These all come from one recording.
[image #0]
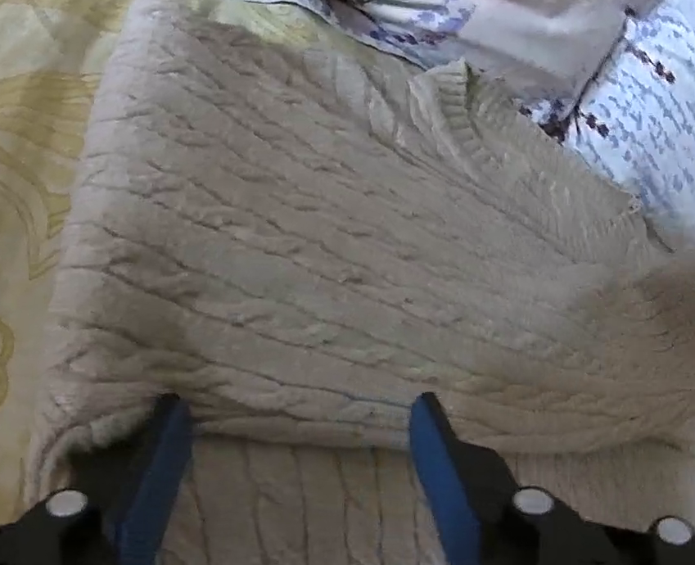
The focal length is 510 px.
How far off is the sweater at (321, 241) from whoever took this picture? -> 15.7cm
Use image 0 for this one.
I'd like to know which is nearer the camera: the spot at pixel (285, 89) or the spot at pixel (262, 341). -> the spot at pixel (262, 341)
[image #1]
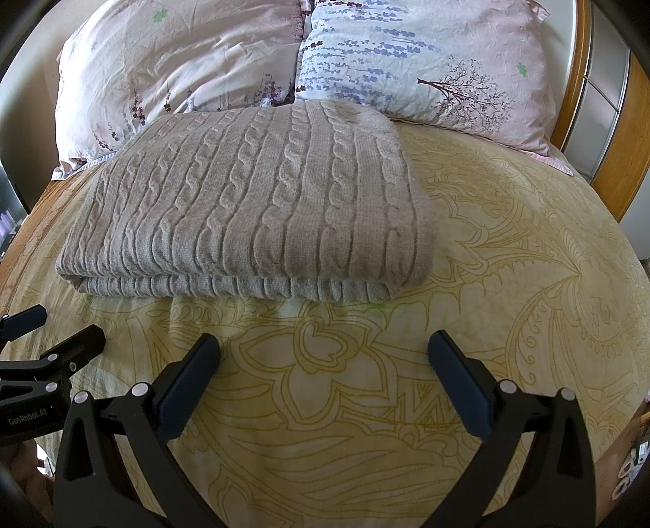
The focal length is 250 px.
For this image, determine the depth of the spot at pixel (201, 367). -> 8.8cm
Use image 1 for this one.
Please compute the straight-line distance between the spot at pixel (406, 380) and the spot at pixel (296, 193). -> 10.3cm
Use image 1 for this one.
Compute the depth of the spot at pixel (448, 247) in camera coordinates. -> 14.7cm
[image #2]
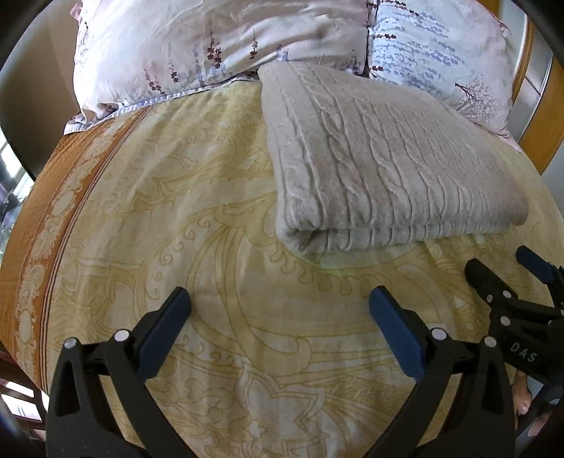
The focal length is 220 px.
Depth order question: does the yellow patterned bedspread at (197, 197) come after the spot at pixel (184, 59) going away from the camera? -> no
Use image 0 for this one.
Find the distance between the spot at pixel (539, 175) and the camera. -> 29.2cm
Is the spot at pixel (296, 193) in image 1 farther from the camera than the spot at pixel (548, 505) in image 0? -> yes
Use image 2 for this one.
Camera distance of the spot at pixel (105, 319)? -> 9.8cm
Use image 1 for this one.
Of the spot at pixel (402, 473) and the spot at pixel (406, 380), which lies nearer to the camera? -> the spot at pixel (402, 473)
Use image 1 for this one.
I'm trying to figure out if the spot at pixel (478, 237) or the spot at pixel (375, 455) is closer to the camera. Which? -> the spot at pixel (375, 455)
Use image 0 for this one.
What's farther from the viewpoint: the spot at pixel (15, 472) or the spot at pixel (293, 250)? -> the spot at pixel (293, 250)
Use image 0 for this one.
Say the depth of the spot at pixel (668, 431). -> 26.7cm
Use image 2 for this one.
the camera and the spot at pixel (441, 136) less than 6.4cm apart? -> no
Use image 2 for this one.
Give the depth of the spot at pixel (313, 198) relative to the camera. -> 9.5cm
